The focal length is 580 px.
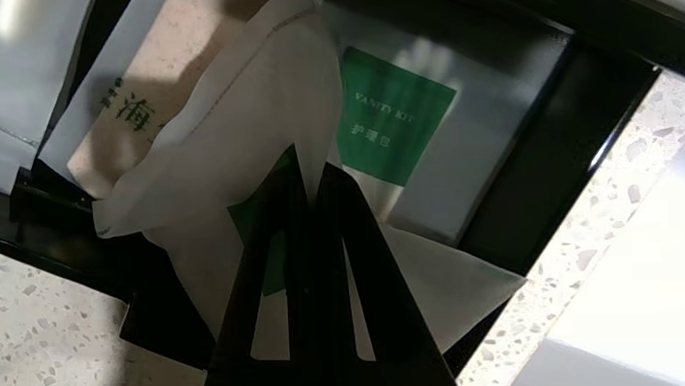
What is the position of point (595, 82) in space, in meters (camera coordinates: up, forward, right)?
(0.024, 0.138, 0.055)

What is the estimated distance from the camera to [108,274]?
14.4 cm

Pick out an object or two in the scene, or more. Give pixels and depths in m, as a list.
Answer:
- green square label [392,114]: 0.152 m
- small white sachet [243,141]: 0.133 m

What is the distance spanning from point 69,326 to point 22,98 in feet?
0.303

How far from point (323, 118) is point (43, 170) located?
0.086m

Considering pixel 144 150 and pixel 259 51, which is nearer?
pixel 259 51

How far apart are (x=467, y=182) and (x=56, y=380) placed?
0.167 m

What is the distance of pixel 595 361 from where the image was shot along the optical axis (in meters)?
0.354

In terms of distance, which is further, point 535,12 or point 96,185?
point 96,185

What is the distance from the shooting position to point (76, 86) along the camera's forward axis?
0.150 meters

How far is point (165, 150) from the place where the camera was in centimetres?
13.2

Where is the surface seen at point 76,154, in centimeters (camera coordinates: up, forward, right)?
(1.1, 15.6, -7.5)

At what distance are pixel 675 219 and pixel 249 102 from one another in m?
0.300

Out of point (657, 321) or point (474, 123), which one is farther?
point (657, 321)

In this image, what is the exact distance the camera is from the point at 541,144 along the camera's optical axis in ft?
0.488

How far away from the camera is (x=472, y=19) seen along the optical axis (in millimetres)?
146

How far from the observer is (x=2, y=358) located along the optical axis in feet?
0.665

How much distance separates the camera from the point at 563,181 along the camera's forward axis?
0.439ft
